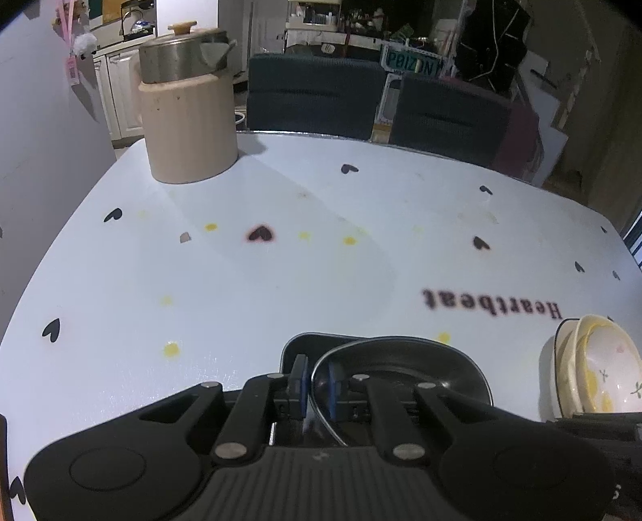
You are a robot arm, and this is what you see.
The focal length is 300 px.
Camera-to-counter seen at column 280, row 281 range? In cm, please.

30 cm

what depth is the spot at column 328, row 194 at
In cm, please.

40 cm

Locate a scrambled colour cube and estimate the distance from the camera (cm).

not found

